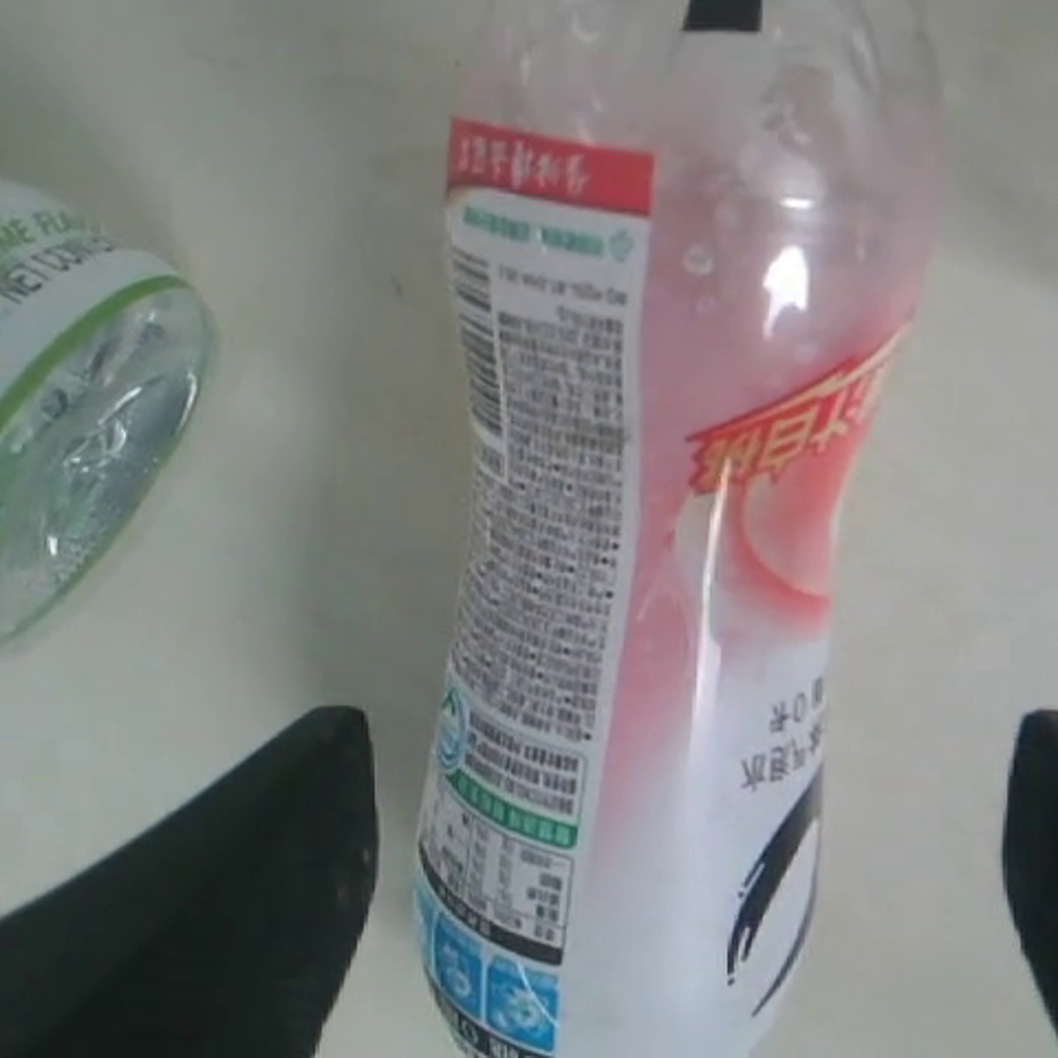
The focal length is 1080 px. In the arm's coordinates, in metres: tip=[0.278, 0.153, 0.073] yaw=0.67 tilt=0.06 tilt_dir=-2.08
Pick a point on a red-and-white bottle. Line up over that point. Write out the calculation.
Red-and-white bottle: pixel (651, 554)
Going straight down, the gripper lands at: (708, 674)
Offset right in the picture ≈ -0.007 m
Offset up in the picture ≈ 0.017 m
Picture right, in the arm's axes = (cos(yaw), sin(yaw)) = (cos(0.67), sin(0.67)) = (0.784, 0.621)
Picture up, in the arm's axes = (-sin(yaw), cos(yaw)) = (-0.621, 0.784)
Move = offset right * picture right + offset up * picture up = -0.007 * (0.784, 0.621) + 0.017 * (-0.621, 0.784) = (-0.016, 0.009) m
New position = tip + move = (0.278, 0.153) + (-0.016, 0.009) = (0.262, 0.162) m
Length of the move = sqrt((-0.016)^2 + 0.009^2) = 0.018 m
Lined up before the move (within 0.02 m)? 0.018 < 0.02, so yes
